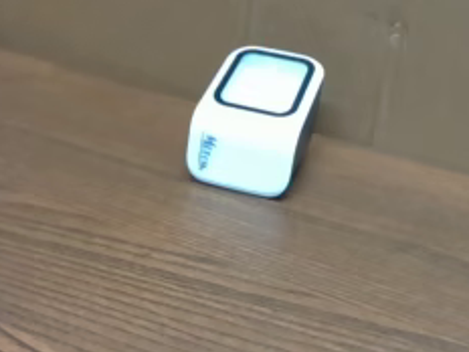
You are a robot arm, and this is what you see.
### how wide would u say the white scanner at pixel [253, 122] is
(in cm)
9.5

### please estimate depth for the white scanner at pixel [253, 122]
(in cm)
52.3

